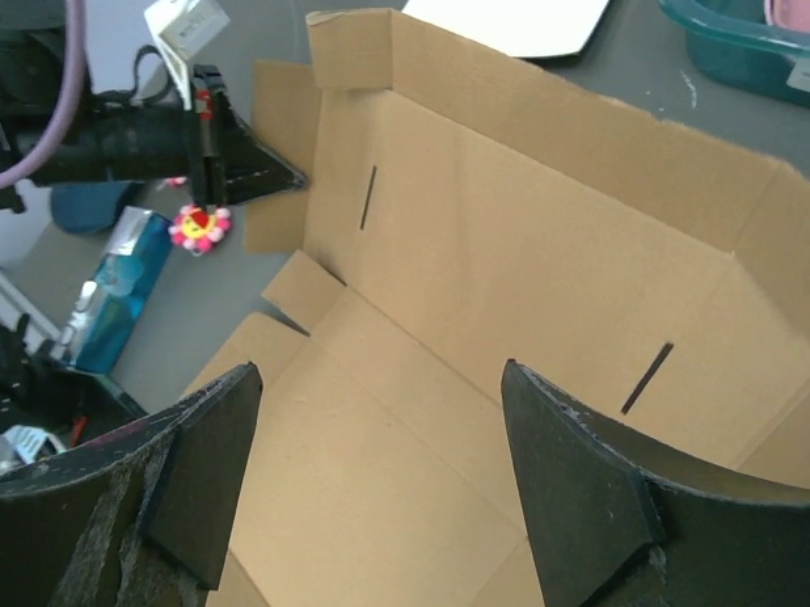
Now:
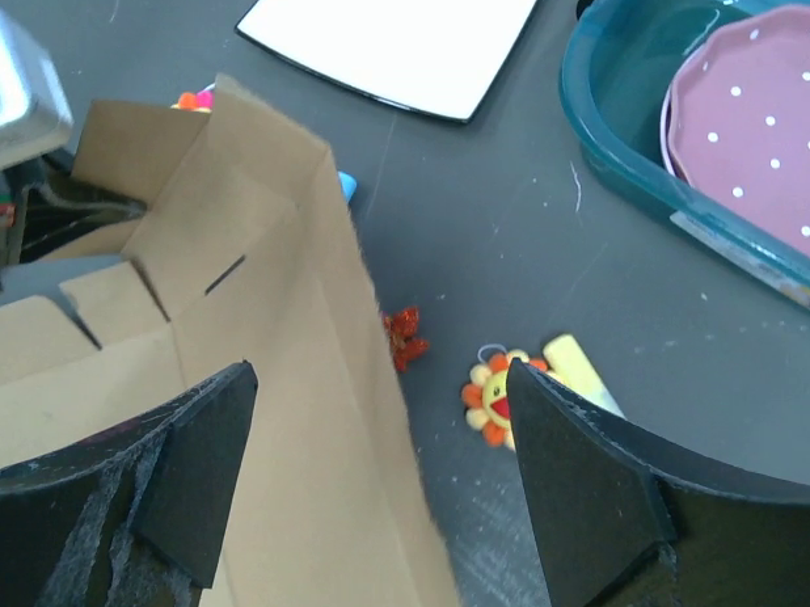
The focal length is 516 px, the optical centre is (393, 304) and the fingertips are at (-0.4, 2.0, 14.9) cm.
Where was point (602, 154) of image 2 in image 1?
[704, 30]
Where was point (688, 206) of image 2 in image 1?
[804, 49]
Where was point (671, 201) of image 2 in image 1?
[784, 50]
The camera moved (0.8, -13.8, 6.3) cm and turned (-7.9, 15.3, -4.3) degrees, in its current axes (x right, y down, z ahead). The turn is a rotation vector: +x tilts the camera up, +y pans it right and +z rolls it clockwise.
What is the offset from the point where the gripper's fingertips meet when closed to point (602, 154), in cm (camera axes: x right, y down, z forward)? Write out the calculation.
Match in image 1: (704, 30)
Lens distortion: small
With the camera's turn undone = (704, 30) rotated by (7.9, -15.3, 4.3) degrees = (575, -9)
Parallax in y = -9 - 154 = -163 px
Pixels from centre = -9 - 304 = -313 px
Depth = (focal length * move down - pixels from centre * move ahead) / parallax = (516 * (-13.8) - (-313) * 6.3) / (-163) = (-7120.8 - (-1971.9)) / (-163) = -5148.9 / (-163) = 31.6 cm
Right of the camera ~ 12.9 cm
Down from the camera ~ -9.3 cm
Offset = (right, down, depth) - fingertips = (12.9, -9.3, 31.6) - (-0.4, 2.0, 14.9) = (13.3, -11.3, 16.7) cm
Between the fingers? no
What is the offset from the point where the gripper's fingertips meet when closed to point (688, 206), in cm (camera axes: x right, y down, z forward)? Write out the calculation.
Match in image 1: (804, 49)
Lens distortion: small
With the camera's turn undone = (804, 49) rotated by (7.9, -15.3, 4.3) degrees = (651, 29)
Parallax in y = 29 - 206 = -177 px
Pixels from centre = 29 - 304 = -275 px
Depth = (focal length * move down - pixels from centre * move ahead) / parallax = (516 * (-13.8) - (-275) * 6.3) / (-177) = (-7120.8 - (-1732.5)) / (-177) = -5388.3 / (-177) = 30.4 cm
Right of the camera ~ 17.6 cm
Down from the camera ~ -5.9 cm
Offset = (right, down, depth) - fingertips = (17.6, -5.9, 30.4) - (-0.4, 2.0, 14.9) = (18.0, -7.9, 15.5) cm
Between the fingers? no
